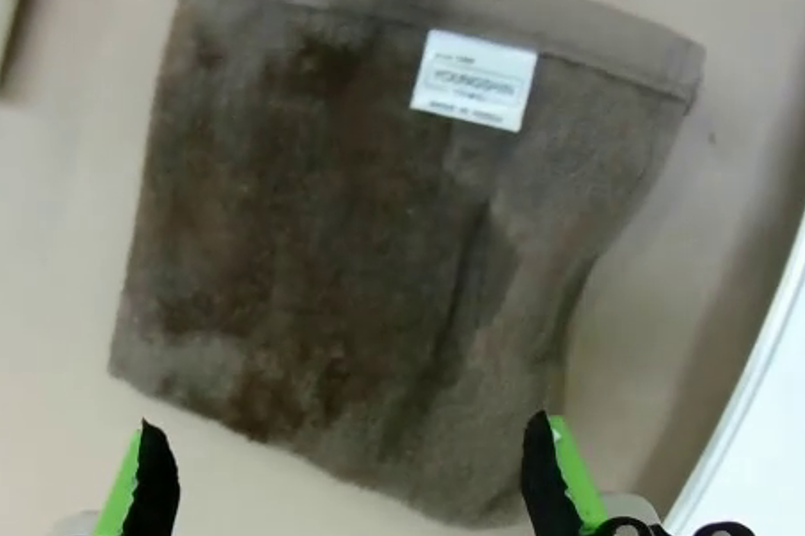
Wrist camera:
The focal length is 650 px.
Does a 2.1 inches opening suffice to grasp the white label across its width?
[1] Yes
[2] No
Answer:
1
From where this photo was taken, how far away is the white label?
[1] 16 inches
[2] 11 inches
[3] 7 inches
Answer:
3
